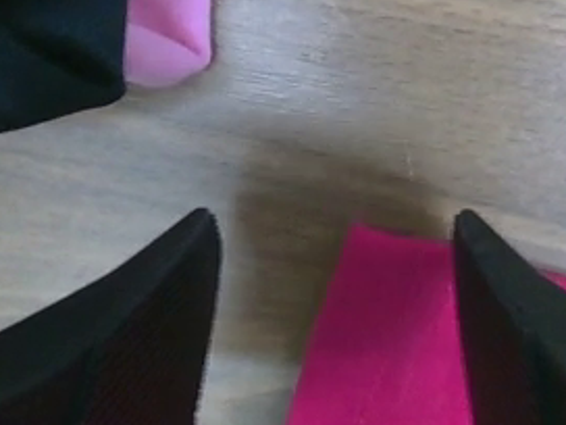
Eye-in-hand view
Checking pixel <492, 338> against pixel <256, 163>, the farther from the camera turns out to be pixel <256, 163>.
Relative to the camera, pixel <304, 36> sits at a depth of 16 centimetres.
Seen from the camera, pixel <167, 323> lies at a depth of 11 centimetres.
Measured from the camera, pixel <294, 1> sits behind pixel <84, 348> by 7 centimetres.
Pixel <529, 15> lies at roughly 15 centimetres from the camera.
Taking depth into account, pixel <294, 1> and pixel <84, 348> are 9 centimetres apart.
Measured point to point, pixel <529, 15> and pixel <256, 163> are 6 centimetres apart.
